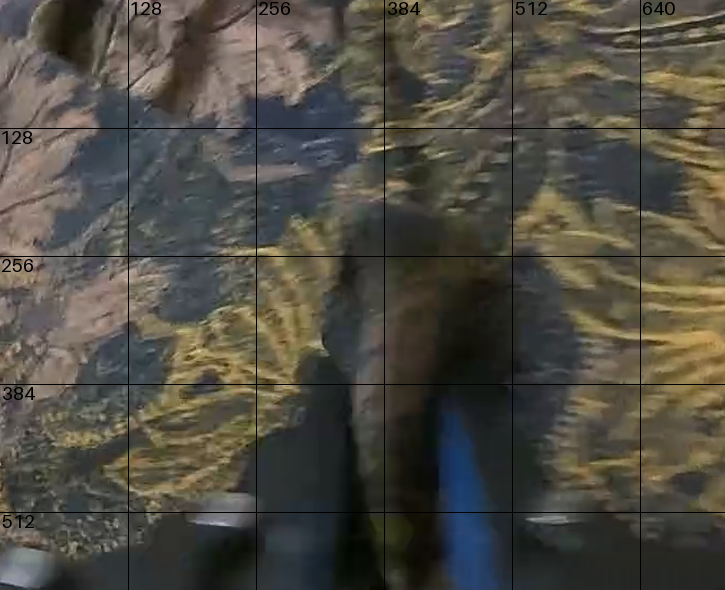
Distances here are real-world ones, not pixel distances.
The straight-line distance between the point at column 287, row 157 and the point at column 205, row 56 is 46 mm.
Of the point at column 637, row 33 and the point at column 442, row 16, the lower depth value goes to the point at column 637, row 33.
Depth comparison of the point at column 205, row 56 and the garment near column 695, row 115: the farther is the point at column 205, row 56.
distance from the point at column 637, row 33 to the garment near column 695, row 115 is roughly 23 mm
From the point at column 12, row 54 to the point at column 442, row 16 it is 152 mm.
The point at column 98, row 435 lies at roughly 143 mm from the camera.
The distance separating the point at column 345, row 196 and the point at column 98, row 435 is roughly 79 mm.
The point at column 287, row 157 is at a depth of 160 mm.
